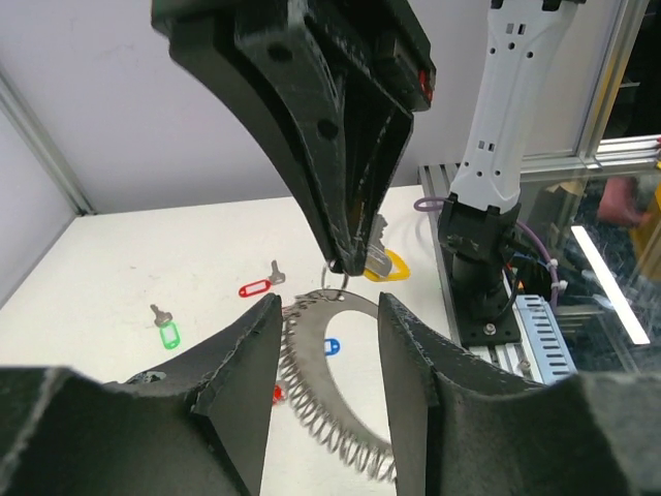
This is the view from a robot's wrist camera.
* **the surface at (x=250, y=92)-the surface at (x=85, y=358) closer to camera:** the surface at (x=250, y=92)
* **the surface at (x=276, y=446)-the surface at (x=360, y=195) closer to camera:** the surface at (x=360, y=195)
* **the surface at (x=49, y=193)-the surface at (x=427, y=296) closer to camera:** the surface at (x=427, y=296)
